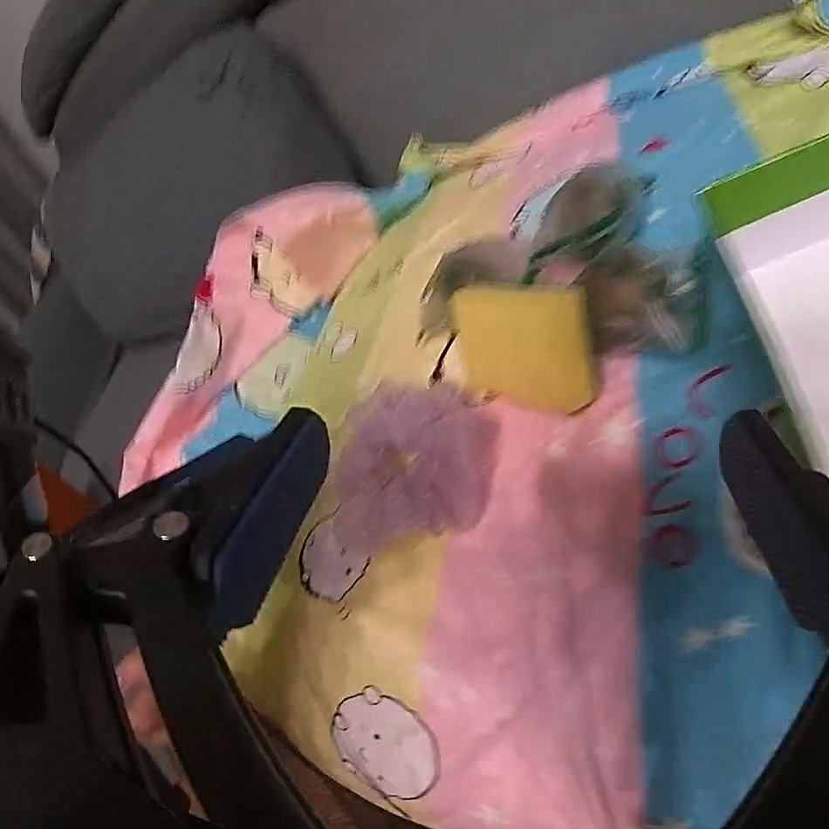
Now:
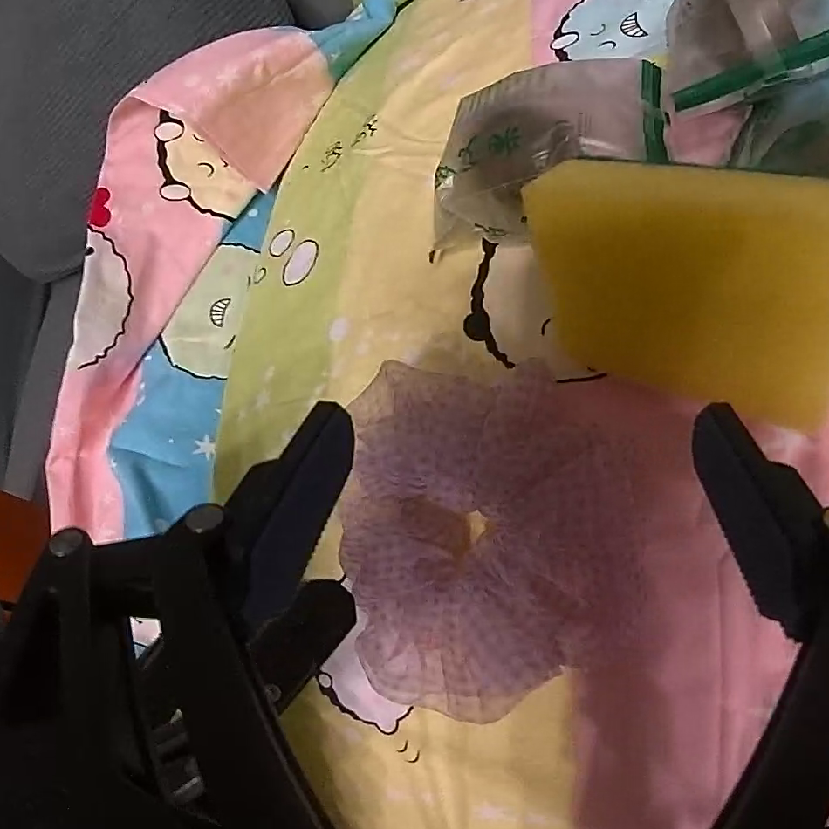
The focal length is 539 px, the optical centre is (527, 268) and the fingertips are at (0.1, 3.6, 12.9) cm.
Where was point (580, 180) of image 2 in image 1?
[470, 296]
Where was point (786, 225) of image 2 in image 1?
[551, 317]
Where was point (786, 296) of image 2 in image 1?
[553, 352]
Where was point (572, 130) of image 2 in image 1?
[485, 271]
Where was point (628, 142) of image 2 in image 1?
[514, 279]
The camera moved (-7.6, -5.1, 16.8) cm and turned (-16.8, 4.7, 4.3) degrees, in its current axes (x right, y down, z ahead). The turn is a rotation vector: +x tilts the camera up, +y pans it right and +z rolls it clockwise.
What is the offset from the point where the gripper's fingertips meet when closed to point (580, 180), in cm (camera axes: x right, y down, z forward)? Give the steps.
Match in image 1: (470, 296)
Lens distortion: small
Without the rotation = (470, 296) rotated by (16.8, -4.7, -4.3) degrees = (419, 141)
Shift in x = 419 − 580 = -161 px
Pixels from centre = 419 − 527 = -108 px
Depth = (focal length × move right − pixels from centre × move ahead) / shift = (539 × (-7.6) − (-108) × 16.8) / (-161) = (-4096.4 − (-1814.4)) / (-161) = -2282 / (-161) = 14.2 cm
Right of the camera = (x − centre x) × depth / focal length = (580 − 527) × 14.2 / 539 = 1.4 cm
Down from the camera = (y − centre y) × depth / focal length = (180 − 268) × 14.2 / 539 = -2.3 cm
Offset = (right, down, depth) − fingertips = (1.4, -2.3, 14.2) − (0.1, 3.6, 12.9) = (1.3, -5.9, 1.3) cm
Would closing now pinch that exact spot? no
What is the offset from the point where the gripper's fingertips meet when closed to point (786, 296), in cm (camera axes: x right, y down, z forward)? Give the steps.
Match in image 1: (553, 352)
Lens distortion: too large to triangulate
Estimated depth ≈ 11.7 cm
Right of the camera ≈ 6.1 cm
Down from the camera ≈ 0.6 cm
Offset = (right, down, depth) − fingertips = (6.1, 0.6, 11.7) − (0.1, 3.6, 12.9) = (6.0, -3.0, -1.2) cm
Would closing now pinch that exact spot? no
